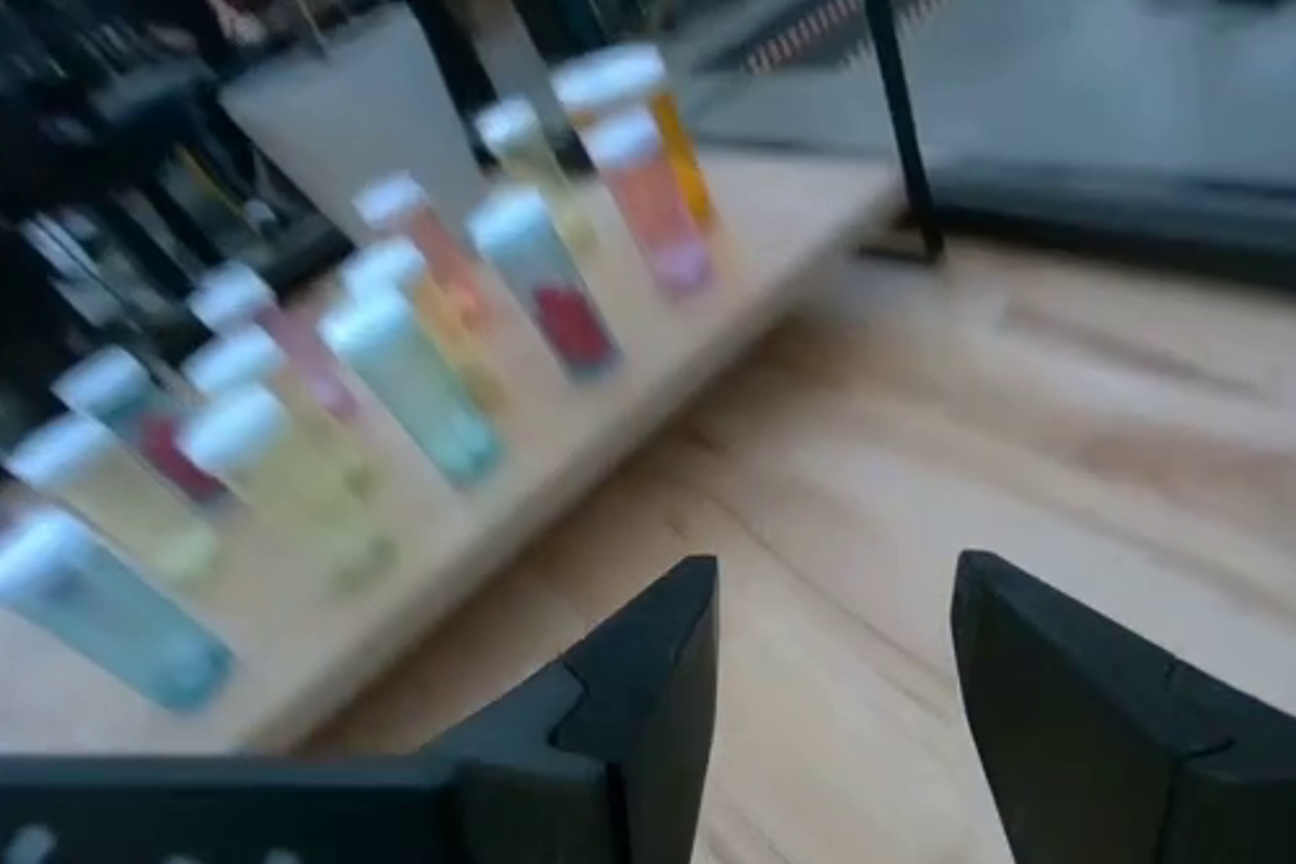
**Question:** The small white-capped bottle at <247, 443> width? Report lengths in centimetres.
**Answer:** 2.5 centimetres

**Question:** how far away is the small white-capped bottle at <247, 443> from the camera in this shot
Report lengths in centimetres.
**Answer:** Somewhere near 23.4 centimetres.

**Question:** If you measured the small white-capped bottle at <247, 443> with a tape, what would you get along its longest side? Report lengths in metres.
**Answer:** Looks like 0.069 metres.

